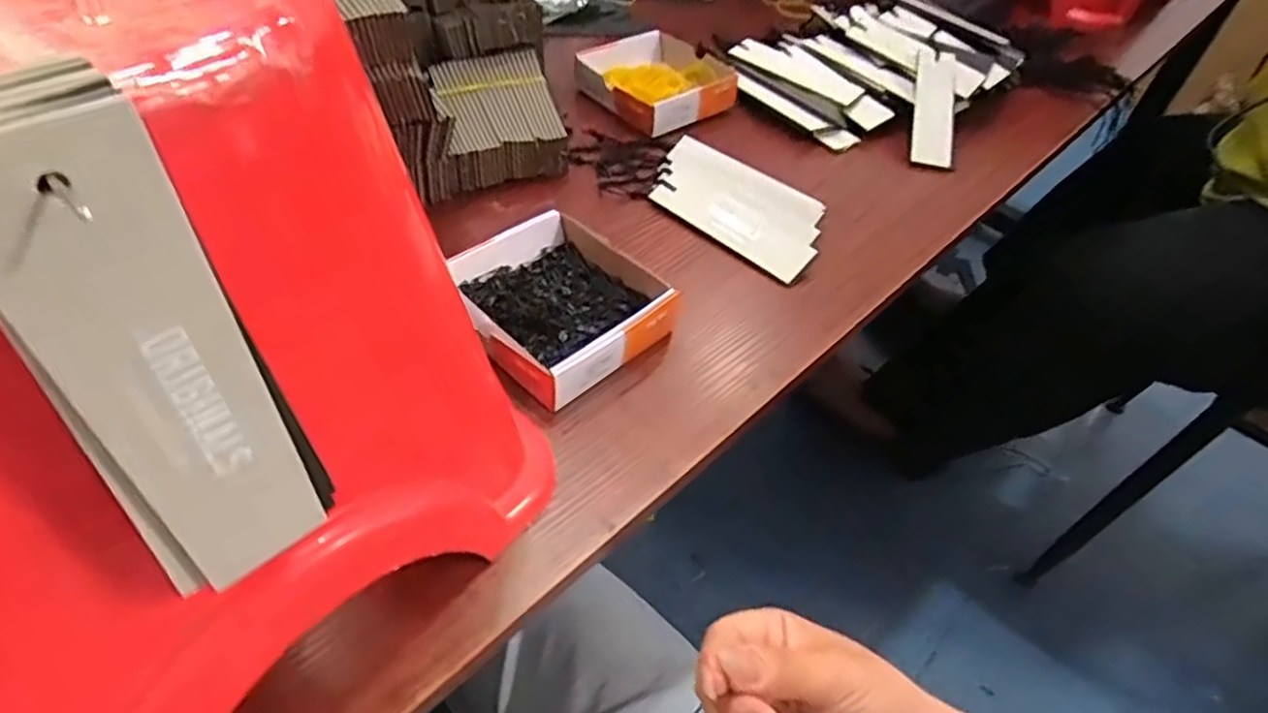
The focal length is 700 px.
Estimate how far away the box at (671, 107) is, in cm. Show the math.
Edges: (600, 105), (732, 67)
True size ≈ 12.4 cm
Apparent size = √((732 − 600)² + (105 − 67)²) = 137 px
Depth = focal length × true size / apparent size = 700 × 12.4 / 137 = 63.4 cm
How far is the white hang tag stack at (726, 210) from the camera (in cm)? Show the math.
Edges: (667, 158), (817, 252)
True size ≈ 12.8 cm
Apparent size = √((817 − 667)² + (252 − 158)²) = 177 px
Depth = focal length × true size / apparent size = 700 × 12.8 / 177 = 50.6 cm
